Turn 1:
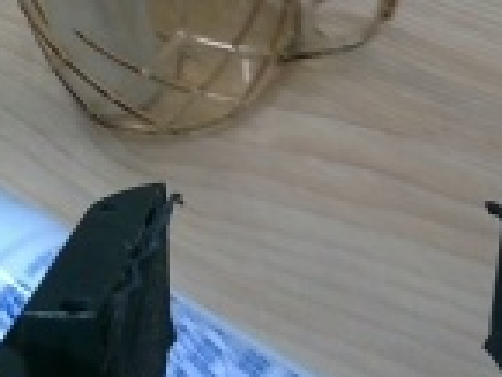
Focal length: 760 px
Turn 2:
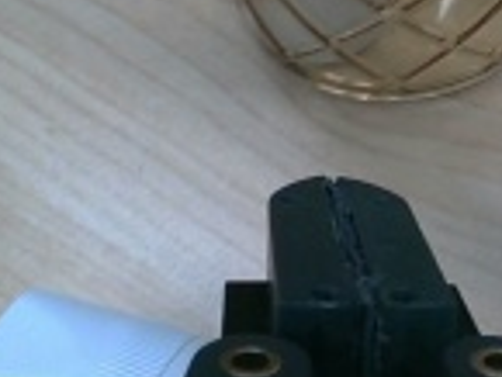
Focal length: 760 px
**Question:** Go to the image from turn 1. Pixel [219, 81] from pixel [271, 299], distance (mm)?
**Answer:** The vector from pixel [219, 81] to pixel [271, 299] has a length of 58 millimeters.

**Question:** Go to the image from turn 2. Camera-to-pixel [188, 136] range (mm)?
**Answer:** The distance between the lens and pixel [188, 136] is 156 millimeters.

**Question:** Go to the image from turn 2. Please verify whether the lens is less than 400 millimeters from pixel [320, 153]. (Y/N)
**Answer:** Y.

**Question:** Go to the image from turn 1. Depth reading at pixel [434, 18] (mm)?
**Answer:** The camera's distance to pixel [434, 18] comes out to 220 millimeters.

